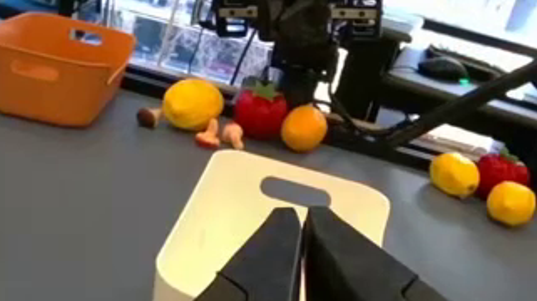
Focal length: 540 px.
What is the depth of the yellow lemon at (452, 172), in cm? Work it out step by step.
Actual span ≈ 6.0 cm
Endpoints: (432, 163), (477, 185)
Apparent span = √((477 - 432)² + (185 - 163)²) = 50 px
Distance = focal length · actual span / apparent span = 540 · 6.0 / 50 = 64.8 cm
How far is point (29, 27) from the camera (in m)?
0.68
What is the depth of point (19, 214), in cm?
41.5
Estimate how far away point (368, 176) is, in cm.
67.8
